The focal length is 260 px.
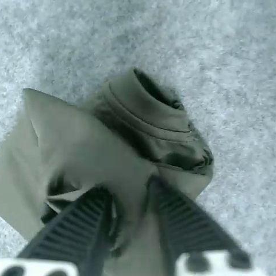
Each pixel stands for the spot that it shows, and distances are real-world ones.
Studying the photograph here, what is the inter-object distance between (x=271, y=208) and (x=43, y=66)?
0.628 ft

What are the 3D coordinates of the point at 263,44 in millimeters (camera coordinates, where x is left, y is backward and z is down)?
(-76, -158, -56)

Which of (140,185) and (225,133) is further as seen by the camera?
(225,133)

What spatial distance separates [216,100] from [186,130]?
0.033 meters

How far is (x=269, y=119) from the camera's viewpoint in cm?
17.5

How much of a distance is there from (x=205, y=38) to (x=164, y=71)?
3.1 cm

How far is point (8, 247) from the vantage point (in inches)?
8.65

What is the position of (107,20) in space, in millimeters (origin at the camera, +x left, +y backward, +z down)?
(18, -155, -70)

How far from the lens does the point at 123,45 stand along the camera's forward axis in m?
0.160

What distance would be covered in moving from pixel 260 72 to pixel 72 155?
125 millimetres

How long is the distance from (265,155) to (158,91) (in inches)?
3.53

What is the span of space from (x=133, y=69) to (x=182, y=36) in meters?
0.036

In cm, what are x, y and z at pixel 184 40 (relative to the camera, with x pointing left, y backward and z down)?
(-2.8, -15.8, -5.9)

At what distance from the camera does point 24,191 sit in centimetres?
17.9

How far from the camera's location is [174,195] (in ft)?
0.371

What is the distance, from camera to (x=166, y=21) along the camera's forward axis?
15.5cm

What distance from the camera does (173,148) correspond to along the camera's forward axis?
0.515 ft

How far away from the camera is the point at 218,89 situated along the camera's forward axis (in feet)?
0.553

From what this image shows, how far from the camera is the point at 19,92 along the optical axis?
0.567 feet
